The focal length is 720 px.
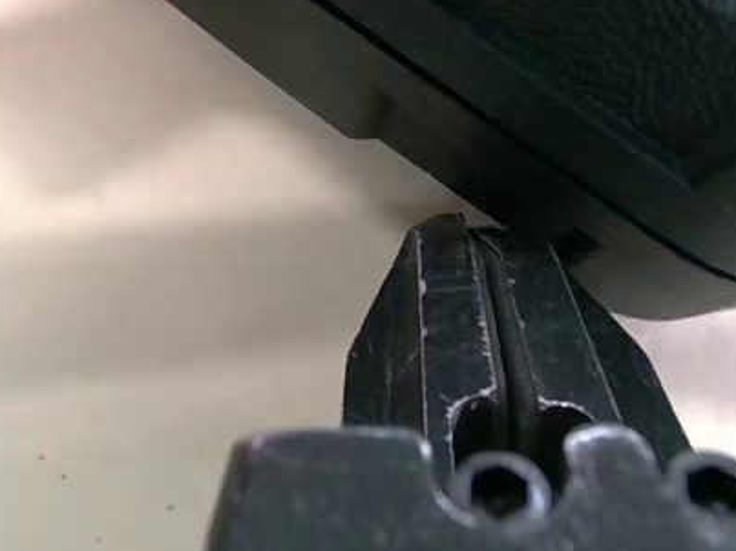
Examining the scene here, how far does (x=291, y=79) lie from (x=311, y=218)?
2.0 cm

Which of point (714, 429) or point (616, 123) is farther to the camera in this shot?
point (714, 429)

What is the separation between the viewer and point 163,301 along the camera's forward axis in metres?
0.102

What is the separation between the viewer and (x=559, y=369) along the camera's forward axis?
63mm

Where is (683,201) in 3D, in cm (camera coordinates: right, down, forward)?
(3.0, -0.7, 6.7)

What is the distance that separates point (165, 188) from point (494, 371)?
6.3 centimetres

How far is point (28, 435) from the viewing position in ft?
0.316

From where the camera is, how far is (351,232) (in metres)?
0.108

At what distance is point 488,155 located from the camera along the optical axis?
0.078 meters

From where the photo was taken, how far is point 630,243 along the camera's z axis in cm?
7.8

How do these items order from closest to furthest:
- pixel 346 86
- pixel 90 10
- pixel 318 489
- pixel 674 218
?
pixel 318 489 < pixel 674 218 < pixel 346 86 < pixel 90 10

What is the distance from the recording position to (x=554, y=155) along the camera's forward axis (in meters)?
0.071

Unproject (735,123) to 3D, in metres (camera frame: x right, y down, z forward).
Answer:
(0.031, -0.013, 0.058)

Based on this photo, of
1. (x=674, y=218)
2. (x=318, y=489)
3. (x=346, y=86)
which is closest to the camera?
(x=318, y=489)

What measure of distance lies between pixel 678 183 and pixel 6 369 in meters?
0.085

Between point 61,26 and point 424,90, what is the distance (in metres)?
0.066

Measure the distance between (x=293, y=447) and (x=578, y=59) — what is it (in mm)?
40

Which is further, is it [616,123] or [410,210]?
[410,210]

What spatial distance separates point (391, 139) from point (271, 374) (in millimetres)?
36

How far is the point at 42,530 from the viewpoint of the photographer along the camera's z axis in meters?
0.094

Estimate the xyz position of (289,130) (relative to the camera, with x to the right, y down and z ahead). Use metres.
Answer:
(-0.012, -0.023, 0.111)

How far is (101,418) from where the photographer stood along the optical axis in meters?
0.098

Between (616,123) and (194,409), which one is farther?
(194,409)
